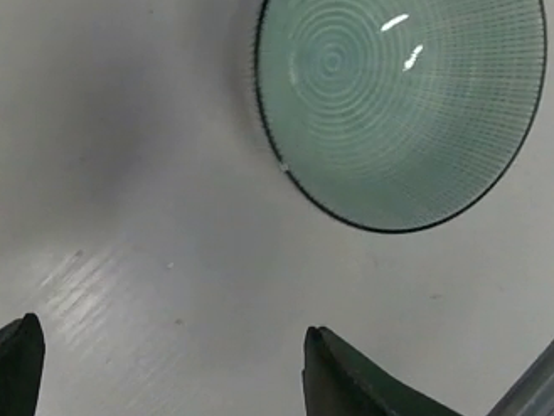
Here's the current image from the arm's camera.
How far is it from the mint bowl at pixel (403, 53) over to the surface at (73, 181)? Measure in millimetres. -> 147 millimetres
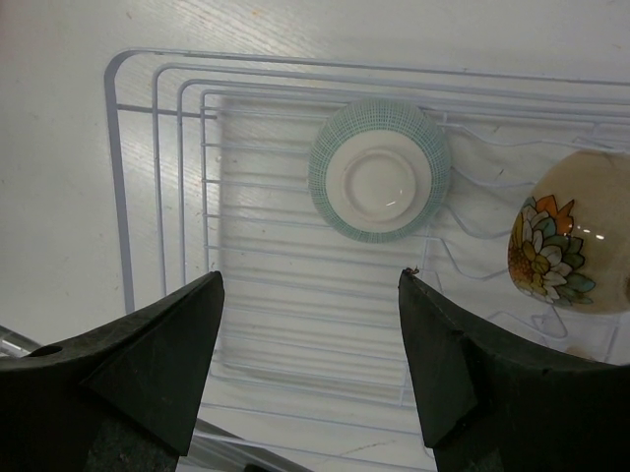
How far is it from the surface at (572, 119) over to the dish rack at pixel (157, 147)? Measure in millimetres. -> 346 millimetres
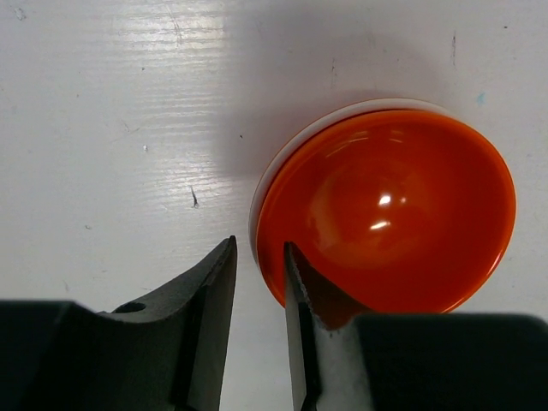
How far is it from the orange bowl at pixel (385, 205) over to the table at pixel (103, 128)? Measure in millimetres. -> 157 millimetres
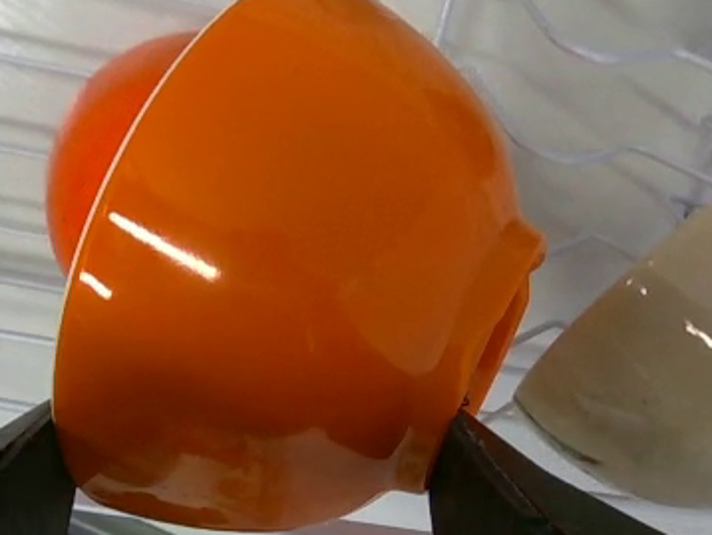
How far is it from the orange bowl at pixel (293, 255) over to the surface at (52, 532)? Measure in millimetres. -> 62 millimetres
